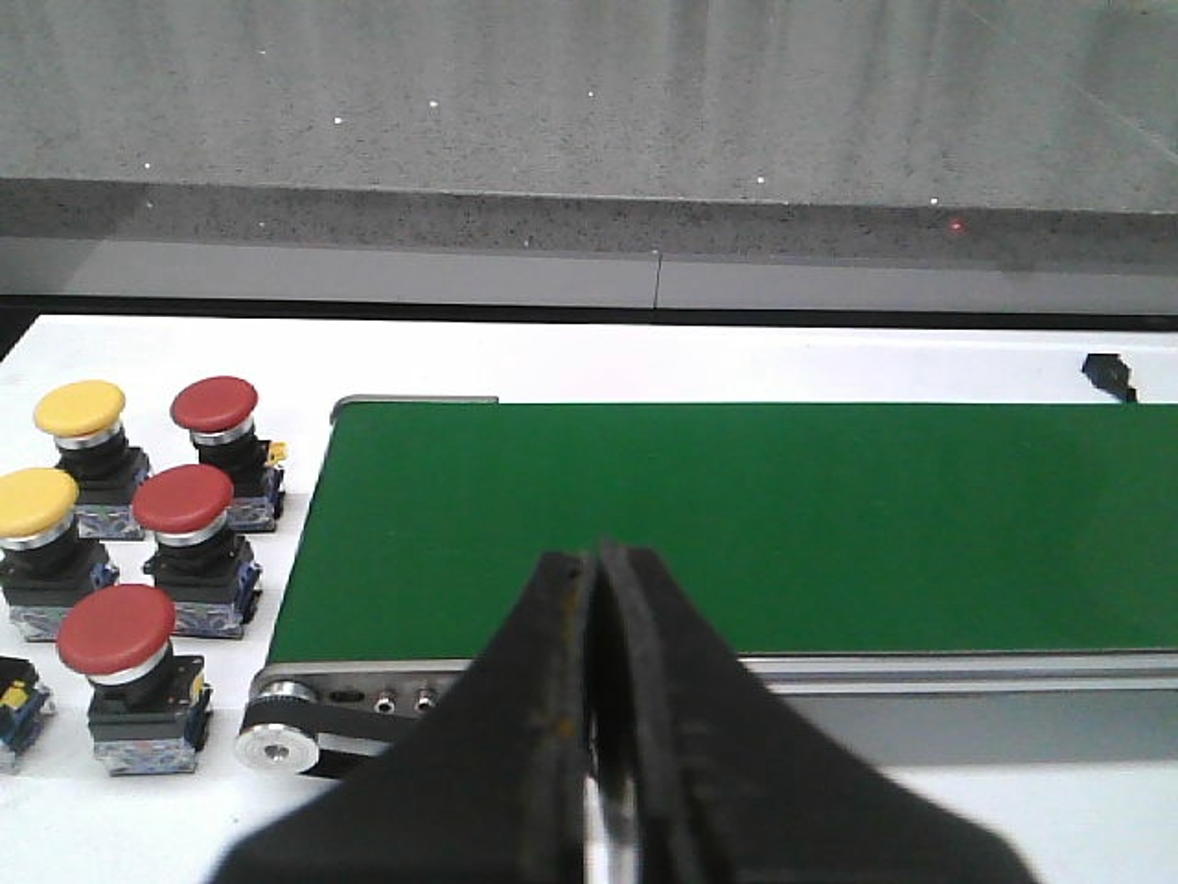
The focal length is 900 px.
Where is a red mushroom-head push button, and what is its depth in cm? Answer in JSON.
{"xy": [113, 639], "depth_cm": 31.4}
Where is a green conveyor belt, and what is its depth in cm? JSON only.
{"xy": [829, 529], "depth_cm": 37.7}
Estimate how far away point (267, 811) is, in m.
0.34
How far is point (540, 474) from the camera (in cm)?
39.8
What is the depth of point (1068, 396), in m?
0.58
